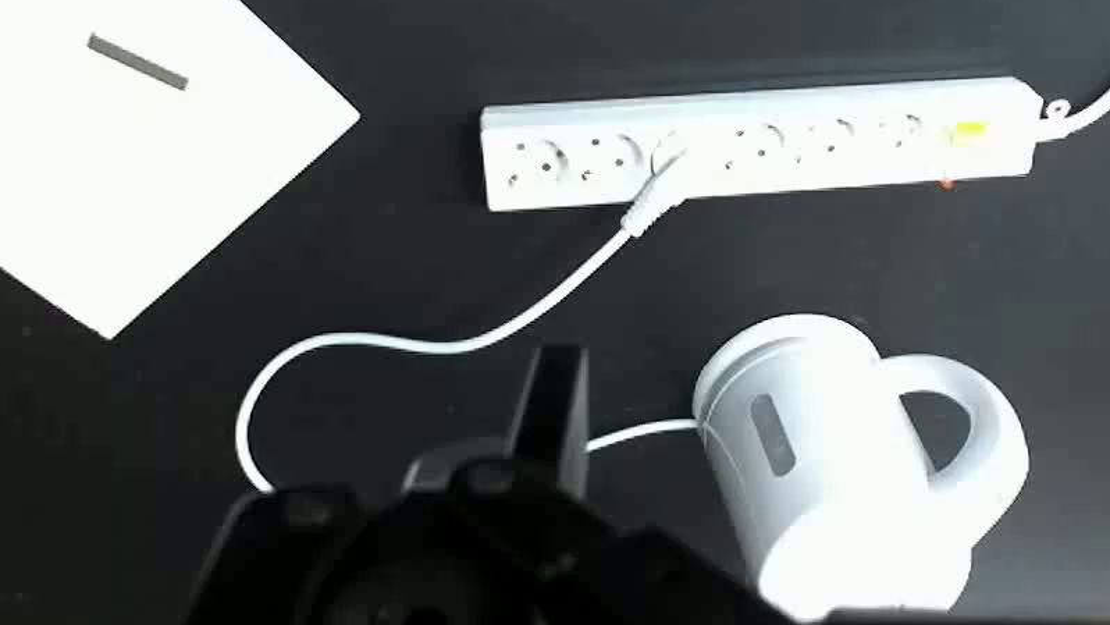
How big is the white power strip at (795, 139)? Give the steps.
Actual span ≈ 32.3 cm
Opposite edges: (483, 159), (1037, 124)
Span in the image = √((1037 − 483)² + (159 − 124)²) = 555 px
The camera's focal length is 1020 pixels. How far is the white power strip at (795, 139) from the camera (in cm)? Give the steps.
Distance = focal length × actual span ÷ span in the image = 1020 × 32.3 ÷ 555 = 59.4 cm
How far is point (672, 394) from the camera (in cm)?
70.4
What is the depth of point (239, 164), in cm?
57.8
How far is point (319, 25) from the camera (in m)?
0.548
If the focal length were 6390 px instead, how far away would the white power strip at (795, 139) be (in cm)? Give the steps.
Distance = focal length × actual span ÷ span in the image = 6390 × 32.3 ÷ 555 = 371.9 cm
